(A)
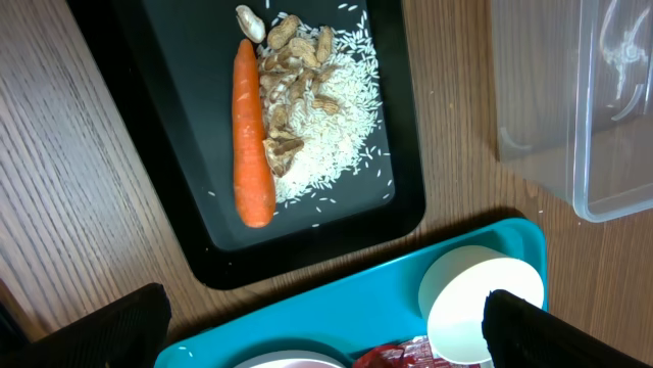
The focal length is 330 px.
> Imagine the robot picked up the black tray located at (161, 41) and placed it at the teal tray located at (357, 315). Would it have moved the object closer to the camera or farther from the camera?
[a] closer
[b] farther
b
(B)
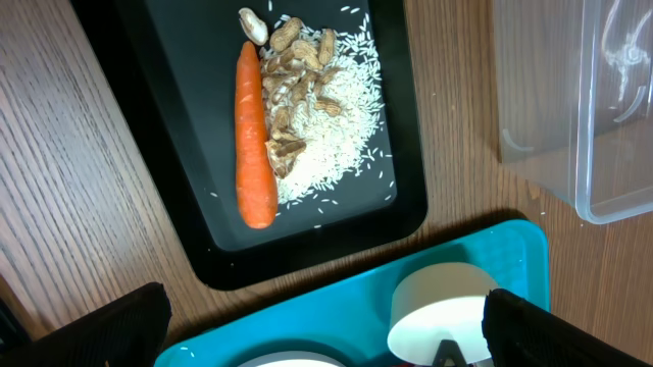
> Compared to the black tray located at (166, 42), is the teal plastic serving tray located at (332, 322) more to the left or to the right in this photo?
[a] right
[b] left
a
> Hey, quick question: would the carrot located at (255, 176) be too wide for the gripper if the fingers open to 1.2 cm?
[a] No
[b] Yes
b
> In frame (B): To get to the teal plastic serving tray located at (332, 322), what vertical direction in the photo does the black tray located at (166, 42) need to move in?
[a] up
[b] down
b
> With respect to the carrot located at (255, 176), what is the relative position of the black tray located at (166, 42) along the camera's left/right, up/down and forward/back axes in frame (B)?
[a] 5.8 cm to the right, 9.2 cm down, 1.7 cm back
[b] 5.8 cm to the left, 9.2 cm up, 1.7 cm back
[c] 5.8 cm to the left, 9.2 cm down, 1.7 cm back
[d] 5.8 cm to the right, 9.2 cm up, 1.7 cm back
b
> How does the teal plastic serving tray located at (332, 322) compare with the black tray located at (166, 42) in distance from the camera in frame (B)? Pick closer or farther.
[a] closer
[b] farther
b
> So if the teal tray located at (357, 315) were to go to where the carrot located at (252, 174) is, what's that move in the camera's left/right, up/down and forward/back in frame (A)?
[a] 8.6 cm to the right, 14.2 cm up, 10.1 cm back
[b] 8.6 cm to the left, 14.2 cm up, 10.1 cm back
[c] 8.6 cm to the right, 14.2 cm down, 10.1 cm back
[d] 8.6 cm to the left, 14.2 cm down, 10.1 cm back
b
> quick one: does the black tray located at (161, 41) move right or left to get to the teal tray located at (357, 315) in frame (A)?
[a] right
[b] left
a
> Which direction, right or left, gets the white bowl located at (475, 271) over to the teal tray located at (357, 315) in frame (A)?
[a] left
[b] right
a
